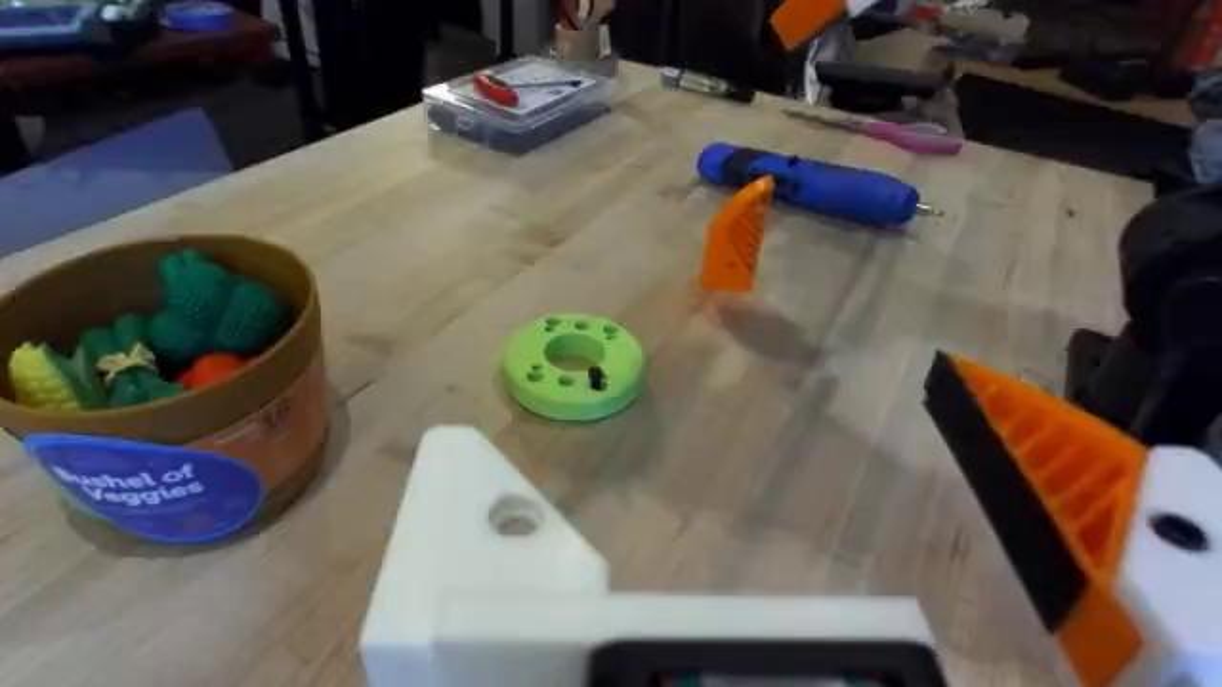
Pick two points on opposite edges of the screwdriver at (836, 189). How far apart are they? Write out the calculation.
Actual span ≈ 24.0 cm
Endpoints: (700, 158), (940, 214)
Span in the image = sqrt((940 - 700)^2 + (214 - 158)^2) = 246 px
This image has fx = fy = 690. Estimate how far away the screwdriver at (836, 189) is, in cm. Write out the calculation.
Depth = focal length * actual span / span in the image = 690 * 24.0 / 246 = 67.3 cm
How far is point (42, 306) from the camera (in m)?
0.323
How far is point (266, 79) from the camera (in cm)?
336.1
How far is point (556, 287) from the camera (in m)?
0.527
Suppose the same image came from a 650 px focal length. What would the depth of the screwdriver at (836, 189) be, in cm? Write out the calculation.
Depth = focal length * actual span / span in the image = 650 * 24.0 / 246 = 63.4 cm
